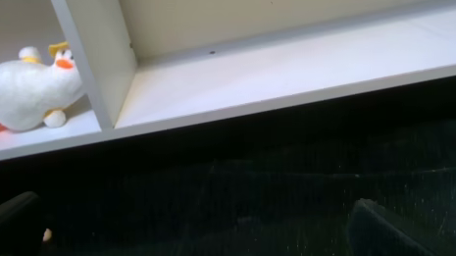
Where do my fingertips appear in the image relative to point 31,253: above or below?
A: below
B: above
B
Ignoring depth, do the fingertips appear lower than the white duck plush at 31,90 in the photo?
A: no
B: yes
B
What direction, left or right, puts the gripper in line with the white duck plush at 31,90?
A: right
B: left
B
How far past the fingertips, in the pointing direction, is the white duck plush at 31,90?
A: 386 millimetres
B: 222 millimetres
B
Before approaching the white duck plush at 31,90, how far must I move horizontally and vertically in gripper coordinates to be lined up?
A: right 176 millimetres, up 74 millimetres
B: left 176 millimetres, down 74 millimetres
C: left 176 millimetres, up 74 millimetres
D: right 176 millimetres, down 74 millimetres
B
